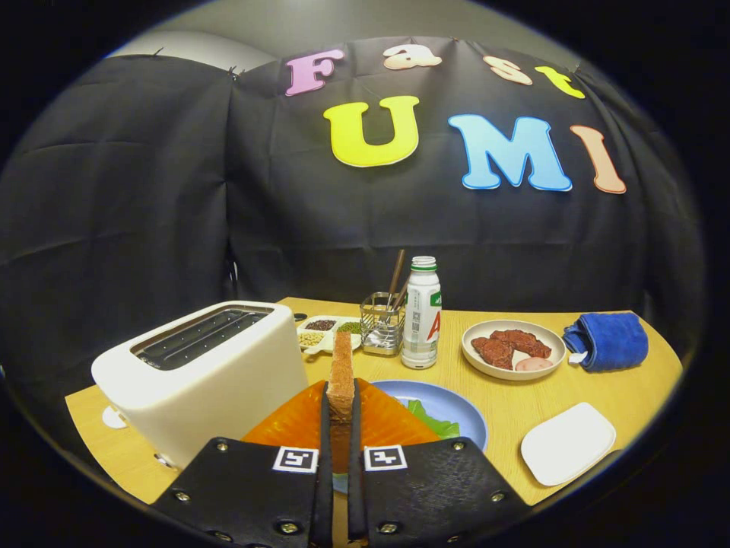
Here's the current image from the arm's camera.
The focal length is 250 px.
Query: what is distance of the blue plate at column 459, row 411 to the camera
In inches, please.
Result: 9.0in
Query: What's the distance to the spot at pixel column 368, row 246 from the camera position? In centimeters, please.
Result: 68.5cm
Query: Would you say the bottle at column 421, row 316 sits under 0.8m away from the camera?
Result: Yes
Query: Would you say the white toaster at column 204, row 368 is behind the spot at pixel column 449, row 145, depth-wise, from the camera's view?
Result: No
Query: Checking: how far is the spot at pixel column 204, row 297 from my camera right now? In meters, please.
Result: 0.726m
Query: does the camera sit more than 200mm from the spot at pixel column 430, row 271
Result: Yes
